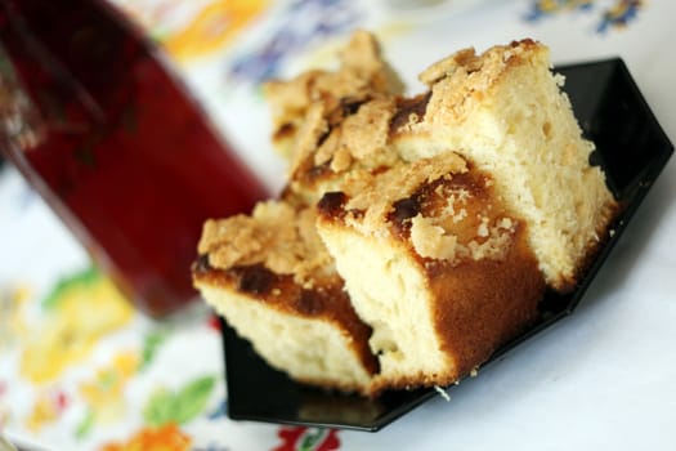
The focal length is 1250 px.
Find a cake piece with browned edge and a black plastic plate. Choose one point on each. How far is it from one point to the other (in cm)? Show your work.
Cake piece with browned edge: at (431, 268), depth ~ 41.0 cm
Black plastic plate: at (629, 182), depth ~ 44.5 cm
Offset in the image plane ~ 7.8 cm
Depth offset = 44.5 - 41.0 = 3.5 cm
Distance = sqrt(offset in the image plane**2 + depth offset**2) = sqrt(7.8**2 + 3.5**2) = 8.5 cm
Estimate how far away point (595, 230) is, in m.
0.437
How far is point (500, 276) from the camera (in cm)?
42.6
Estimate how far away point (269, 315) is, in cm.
46.5
